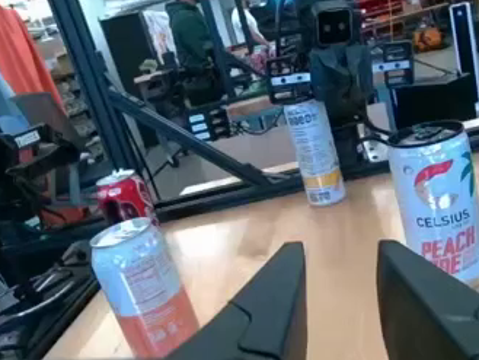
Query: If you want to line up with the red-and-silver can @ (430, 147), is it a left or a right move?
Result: right
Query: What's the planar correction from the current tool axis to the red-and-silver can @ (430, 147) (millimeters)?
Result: right 78 millimeters, down 28 millimeters
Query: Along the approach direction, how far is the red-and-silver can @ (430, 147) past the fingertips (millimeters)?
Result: approx. 207 millimeters
